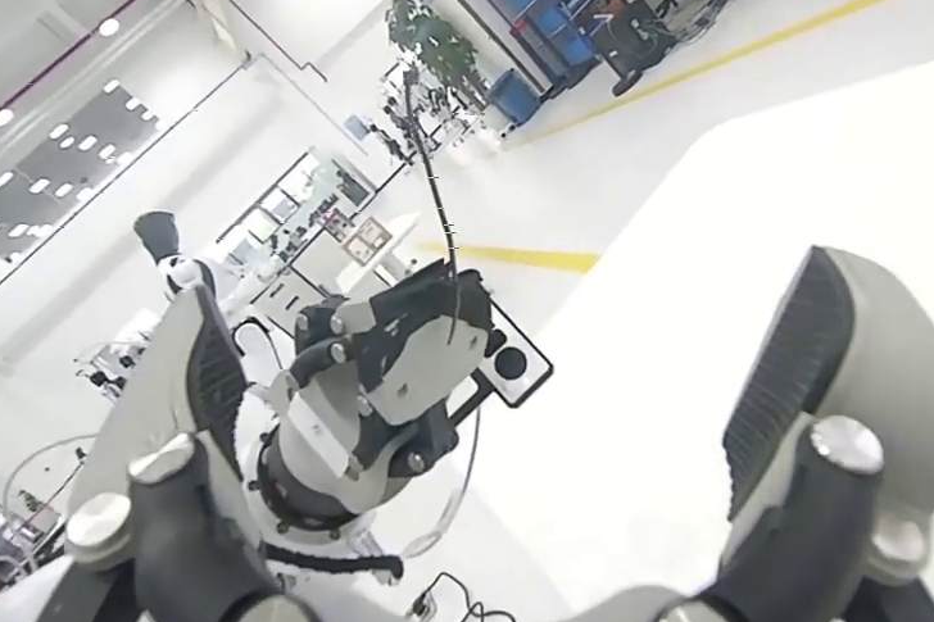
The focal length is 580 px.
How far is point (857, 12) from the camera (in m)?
2.374
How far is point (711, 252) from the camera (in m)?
0.558
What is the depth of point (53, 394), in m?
6.186
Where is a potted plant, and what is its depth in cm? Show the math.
Pixel: (429, 40)
Opposite edges: (389, 7), (488, 91)
Size in pixels = √((488 - 389)² + (91 - 7)²) = 130 px
Actual size ≈ 132.4 cm
Distance from the camera = focal length · actual size / size in pixels = 580 · 132.4 / 130 = 590.7 cm
